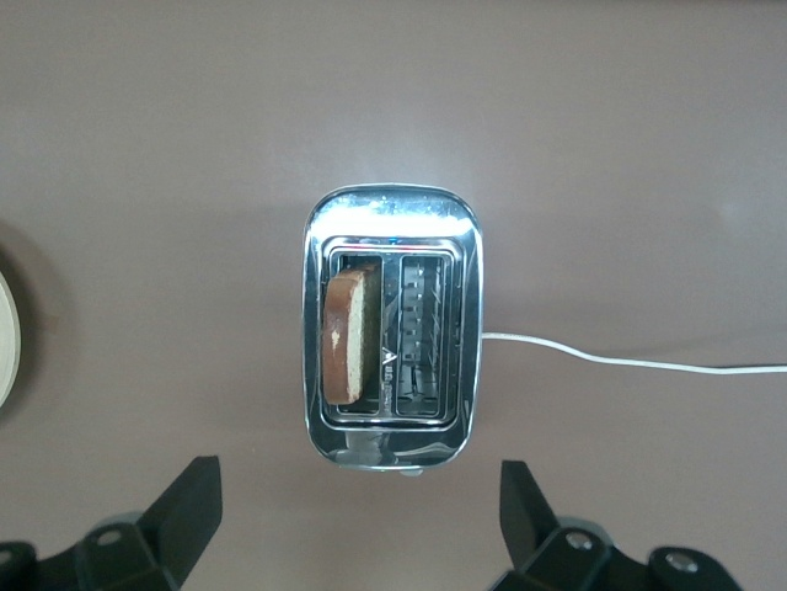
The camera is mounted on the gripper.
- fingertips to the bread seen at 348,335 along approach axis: 19.5 cm
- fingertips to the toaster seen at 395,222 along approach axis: 24.1 cm
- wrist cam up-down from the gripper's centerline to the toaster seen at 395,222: Up 9.4 cm
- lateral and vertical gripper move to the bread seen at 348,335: Left 2.3 cm / up 0.9 cm
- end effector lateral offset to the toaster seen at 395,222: Right 1.2 cm
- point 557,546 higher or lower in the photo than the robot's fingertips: Lower
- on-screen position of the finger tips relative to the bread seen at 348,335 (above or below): Below
